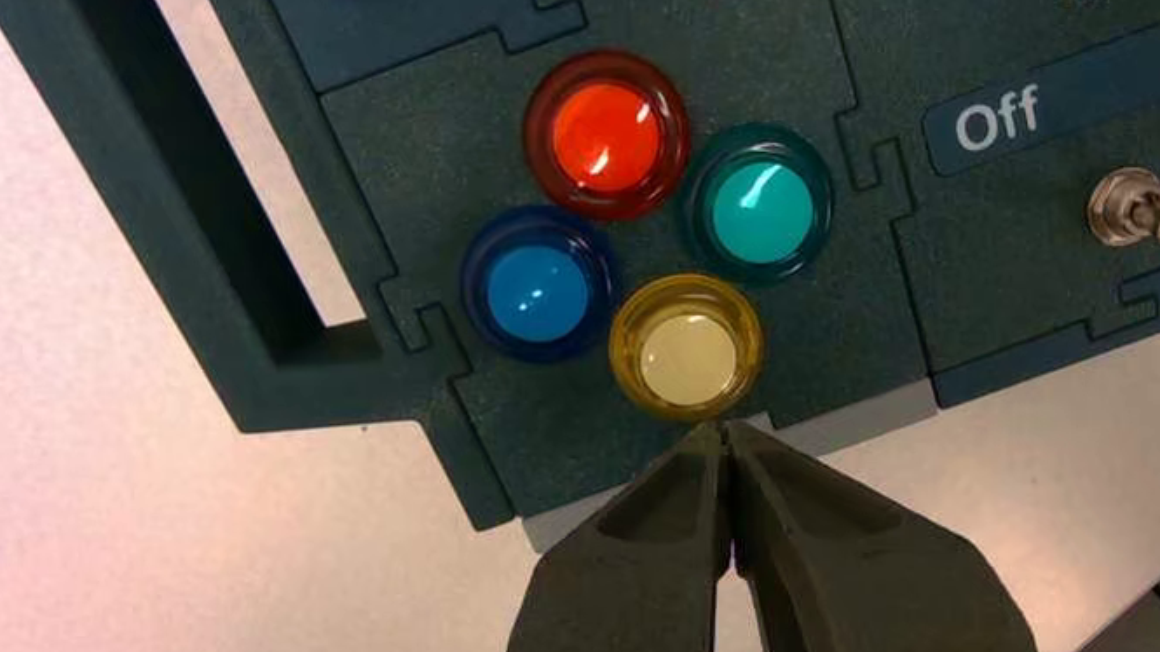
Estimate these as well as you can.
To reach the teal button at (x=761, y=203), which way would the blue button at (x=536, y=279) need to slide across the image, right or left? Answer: right
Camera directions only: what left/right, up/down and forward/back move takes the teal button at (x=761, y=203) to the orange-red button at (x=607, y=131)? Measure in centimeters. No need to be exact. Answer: 3 to the left, then 1 up, then 1 back
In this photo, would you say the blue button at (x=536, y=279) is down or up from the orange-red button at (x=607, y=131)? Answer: down
